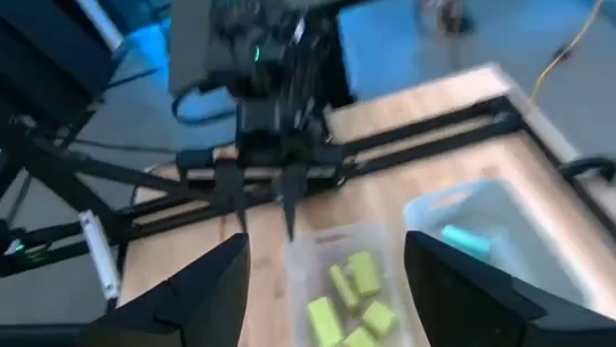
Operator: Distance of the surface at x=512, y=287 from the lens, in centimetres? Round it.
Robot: approximately 7 cm
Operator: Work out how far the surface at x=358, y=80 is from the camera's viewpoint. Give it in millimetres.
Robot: approximately 2254 mm
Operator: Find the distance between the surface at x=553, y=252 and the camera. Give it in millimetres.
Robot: approximately 419 mm
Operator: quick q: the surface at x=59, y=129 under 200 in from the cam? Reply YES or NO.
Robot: YES
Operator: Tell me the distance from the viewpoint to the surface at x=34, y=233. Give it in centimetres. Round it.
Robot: approximately 73 cm
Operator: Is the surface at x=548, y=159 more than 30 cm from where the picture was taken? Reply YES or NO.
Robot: YES
